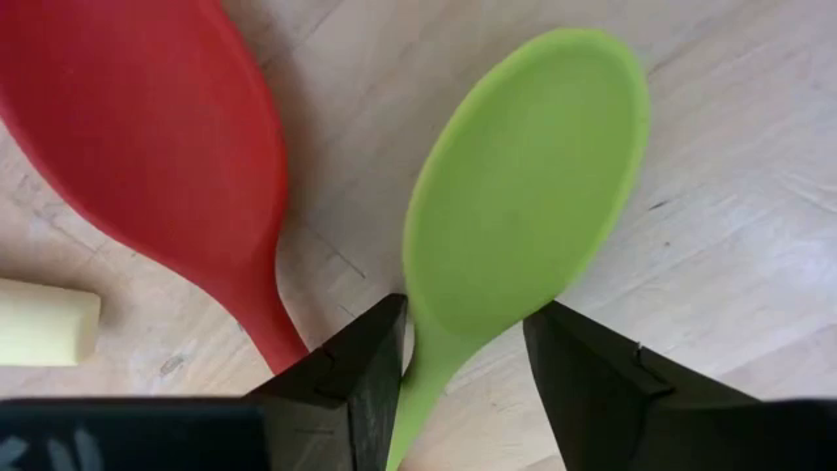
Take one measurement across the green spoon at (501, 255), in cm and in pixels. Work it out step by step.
Real size ~ 3.7 cm
Endpoints: (412, 196), (558, 293)
Size in pixels = sqrt((558 - 412)**2 + (293 - 196)**2) = 175 px
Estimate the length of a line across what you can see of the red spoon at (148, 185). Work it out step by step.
Real size ~ 4.8 cm
Endpoints: (60, 195), (286, 170)
Size in pixels = sqrt((286 - 60)**2 + (195 - 170)**2) = 227 px
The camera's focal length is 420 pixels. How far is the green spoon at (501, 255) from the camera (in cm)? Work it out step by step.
Depth = focal length * real size / size in pixels = 420 * 3.7 / 175 = 8.9 cm
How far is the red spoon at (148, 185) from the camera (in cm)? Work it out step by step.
Depth = focal length * real size / size in pixels = 420 * 4.8 / 227 = 8.9 cm
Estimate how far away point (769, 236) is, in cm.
9.4
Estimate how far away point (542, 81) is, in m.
0.073
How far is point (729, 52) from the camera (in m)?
0.075
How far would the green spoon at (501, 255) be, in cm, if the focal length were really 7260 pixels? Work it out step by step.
Depth = focal length * real size / size in pixels = 7260 * 3.7 / 175 = 153.5 cm
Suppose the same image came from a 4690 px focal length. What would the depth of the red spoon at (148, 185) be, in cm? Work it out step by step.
Depth = focal length * real size / size in pixels = 4690 * 4.8 / 227 = 99.2 cm
